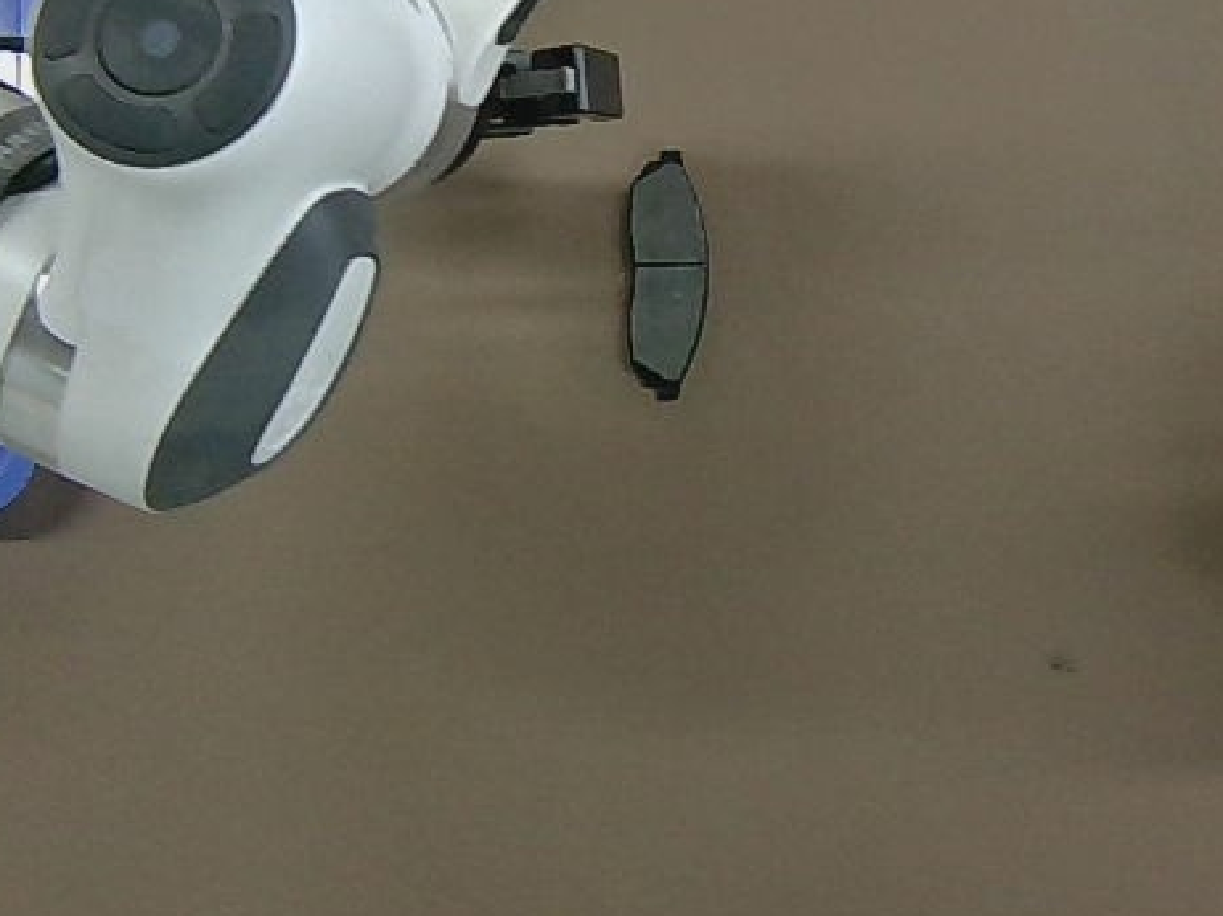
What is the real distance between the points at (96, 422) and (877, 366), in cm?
42.4
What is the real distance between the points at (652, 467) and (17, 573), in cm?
29.8
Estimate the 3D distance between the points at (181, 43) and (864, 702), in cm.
50.1
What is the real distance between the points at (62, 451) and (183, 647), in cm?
35.8
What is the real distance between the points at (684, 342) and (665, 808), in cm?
21.3
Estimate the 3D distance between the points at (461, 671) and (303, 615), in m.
0.078
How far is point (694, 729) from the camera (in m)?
0.831
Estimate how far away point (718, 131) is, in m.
0.862
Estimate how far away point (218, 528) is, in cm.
84.4
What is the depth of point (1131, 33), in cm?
87.0
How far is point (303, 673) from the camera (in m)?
0.838
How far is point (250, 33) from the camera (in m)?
0.466
